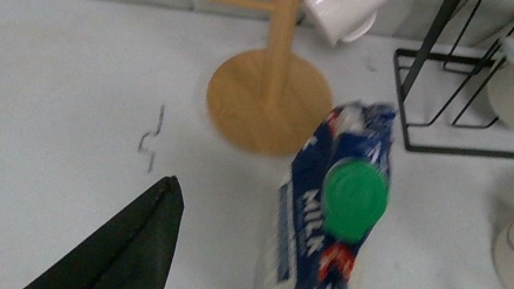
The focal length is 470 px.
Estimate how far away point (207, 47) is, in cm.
50.9
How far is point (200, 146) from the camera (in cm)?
43.7
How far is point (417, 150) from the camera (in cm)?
47.1
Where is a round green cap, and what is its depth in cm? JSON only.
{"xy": [356, 187], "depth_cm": 21.4}
